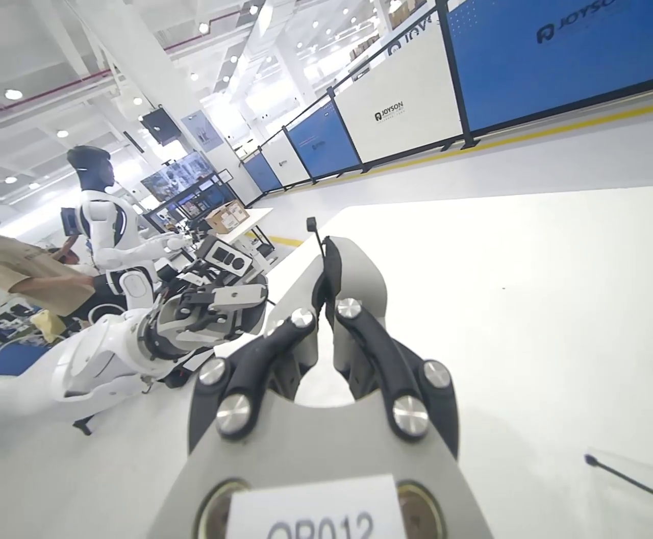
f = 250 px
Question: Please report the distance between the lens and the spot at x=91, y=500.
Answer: 1.30 meters

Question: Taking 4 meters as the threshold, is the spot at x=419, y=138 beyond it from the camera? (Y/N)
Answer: N

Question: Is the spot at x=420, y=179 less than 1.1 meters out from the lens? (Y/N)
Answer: N

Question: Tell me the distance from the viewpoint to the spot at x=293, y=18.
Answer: 4.26 meters

